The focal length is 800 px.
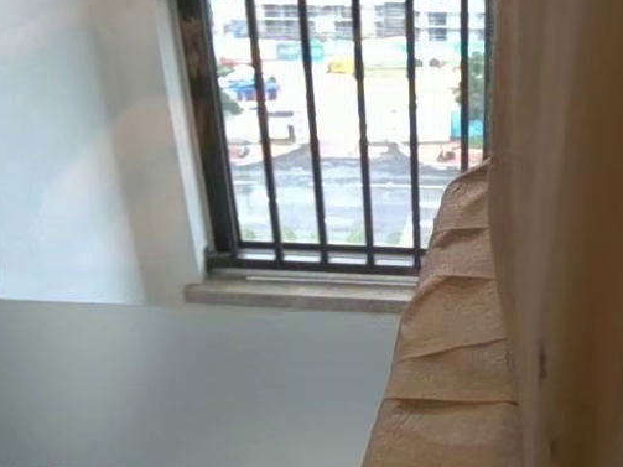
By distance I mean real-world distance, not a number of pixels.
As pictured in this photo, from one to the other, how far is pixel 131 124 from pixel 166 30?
0.681ft

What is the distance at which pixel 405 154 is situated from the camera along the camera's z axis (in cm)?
180.6

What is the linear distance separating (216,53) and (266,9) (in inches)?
6.01

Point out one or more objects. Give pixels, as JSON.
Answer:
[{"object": "curtains", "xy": [618, 187]}]

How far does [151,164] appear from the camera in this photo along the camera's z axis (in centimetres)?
180.7

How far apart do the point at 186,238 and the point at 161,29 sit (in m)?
0.47

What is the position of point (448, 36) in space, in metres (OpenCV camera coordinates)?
(0.290, -0.409, 1.659)

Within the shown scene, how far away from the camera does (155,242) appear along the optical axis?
1.90 meters

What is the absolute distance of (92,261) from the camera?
5.641 ft

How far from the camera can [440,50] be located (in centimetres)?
167.8

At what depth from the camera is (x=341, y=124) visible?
5.931ft

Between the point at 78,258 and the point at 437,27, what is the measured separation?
0.86m

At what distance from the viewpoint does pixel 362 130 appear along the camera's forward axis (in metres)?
1.80

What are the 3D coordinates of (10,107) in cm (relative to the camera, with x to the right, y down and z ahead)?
(-48.9, -20.8, 143.5)

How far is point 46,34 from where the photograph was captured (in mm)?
1511
